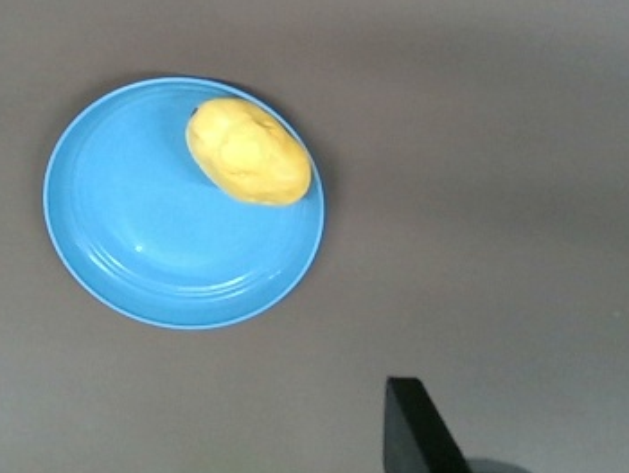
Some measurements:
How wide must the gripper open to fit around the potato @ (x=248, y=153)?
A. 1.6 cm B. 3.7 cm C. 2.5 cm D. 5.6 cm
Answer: D
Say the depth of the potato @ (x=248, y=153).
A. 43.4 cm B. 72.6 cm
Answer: A
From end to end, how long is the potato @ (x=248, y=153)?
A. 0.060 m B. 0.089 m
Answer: B
